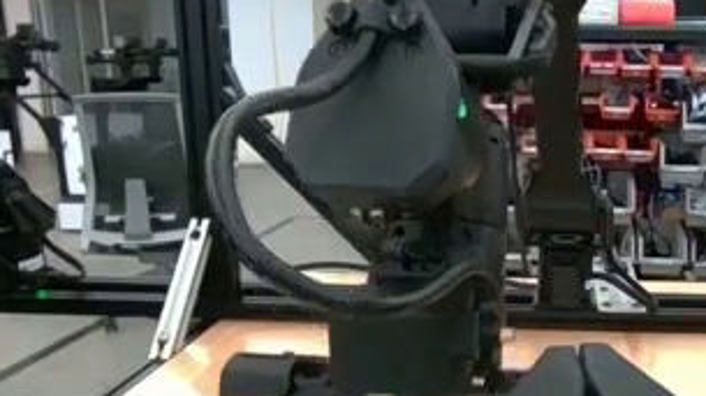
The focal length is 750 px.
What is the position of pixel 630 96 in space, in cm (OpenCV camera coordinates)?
(85.4, -31.8, 222.2)

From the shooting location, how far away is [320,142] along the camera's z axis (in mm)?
268

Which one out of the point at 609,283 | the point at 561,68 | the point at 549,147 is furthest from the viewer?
the point at 609,283

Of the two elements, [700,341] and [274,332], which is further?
[274,332]

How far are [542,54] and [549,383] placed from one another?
0.859 feet

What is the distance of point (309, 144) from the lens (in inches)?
10.61

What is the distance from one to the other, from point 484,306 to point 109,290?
66.4 centimetres

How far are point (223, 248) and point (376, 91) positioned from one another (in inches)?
22.61

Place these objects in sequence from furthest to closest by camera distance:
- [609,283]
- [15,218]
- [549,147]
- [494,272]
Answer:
[15,218], [609,283], [549,147], [494,272]

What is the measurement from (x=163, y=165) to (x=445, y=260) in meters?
3.277

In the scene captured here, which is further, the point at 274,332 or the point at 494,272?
the point at 274,332

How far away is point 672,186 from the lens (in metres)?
2.186

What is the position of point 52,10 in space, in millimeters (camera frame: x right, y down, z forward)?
(-1820, -1153, 5200)

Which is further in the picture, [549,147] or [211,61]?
[211,61]

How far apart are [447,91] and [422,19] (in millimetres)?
29

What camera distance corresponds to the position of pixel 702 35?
210.1 centimetres

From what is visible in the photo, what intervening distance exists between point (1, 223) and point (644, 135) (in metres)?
1.868

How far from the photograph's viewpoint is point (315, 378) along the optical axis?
1.082ft

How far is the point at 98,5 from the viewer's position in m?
5.163

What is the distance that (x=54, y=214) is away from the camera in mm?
913

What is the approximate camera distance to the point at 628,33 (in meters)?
2.185

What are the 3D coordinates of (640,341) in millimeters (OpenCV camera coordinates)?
(276, 138, 683)

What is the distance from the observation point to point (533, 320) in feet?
2.397
